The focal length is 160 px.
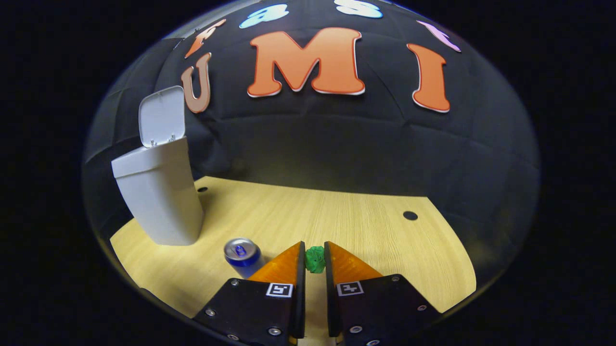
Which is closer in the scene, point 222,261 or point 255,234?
point 222,261

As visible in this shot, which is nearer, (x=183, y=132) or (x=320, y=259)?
(x=320, y=259)

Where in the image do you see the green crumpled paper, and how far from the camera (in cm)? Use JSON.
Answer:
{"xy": [315, 258], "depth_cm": 12.2}

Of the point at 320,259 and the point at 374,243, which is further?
the point at 374,243

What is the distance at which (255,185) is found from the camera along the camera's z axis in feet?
1.942

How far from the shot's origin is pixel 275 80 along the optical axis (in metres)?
0.361

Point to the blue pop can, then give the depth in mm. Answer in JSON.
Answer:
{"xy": [242, 256], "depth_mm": 168}

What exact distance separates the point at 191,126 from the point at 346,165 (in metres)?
0.683

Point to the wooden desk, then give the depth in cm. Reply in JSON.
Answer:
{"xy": [337, 216], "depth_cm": 41.9}

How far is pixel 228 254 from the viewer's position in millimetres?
168

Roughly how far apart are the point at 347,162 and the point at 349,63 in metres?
0.348

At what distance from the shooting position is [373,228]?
36.5 centimetres

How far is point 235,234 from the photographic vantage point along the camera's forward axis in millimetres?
335

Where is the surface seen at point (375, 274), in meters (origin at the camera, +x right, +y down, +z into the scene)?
(0.046, 0.076, 0.078)

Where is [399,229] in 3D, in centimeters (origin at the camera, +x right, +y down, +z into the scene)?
(24.9, 16.4, 34.3)

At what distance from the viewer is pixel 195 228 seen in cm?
29.6

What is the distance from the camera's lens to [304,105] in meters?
0.395

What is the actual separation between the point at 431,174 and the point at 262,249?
593mm

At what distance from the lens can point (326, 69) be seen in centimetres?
31.7

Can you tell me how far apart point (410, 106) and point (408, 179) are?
0.927 ft

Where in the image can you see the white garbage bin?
(159,197)
